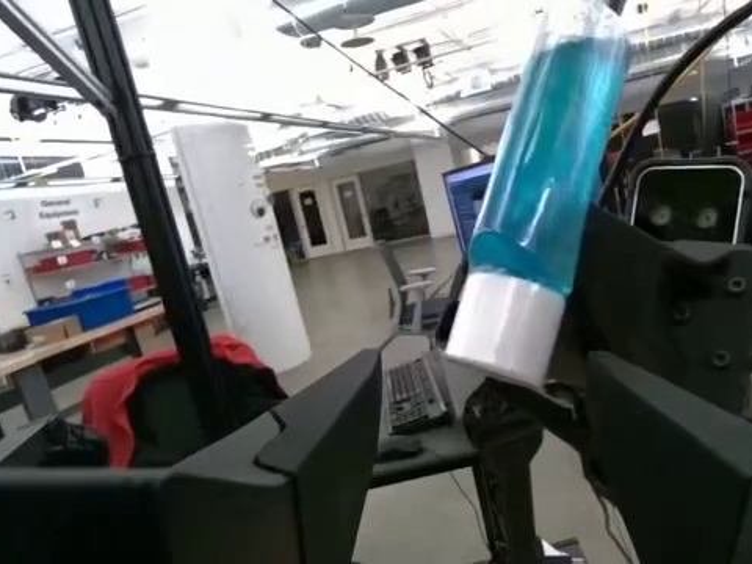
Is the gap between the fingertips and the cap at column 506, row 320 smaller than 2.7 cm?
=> yep
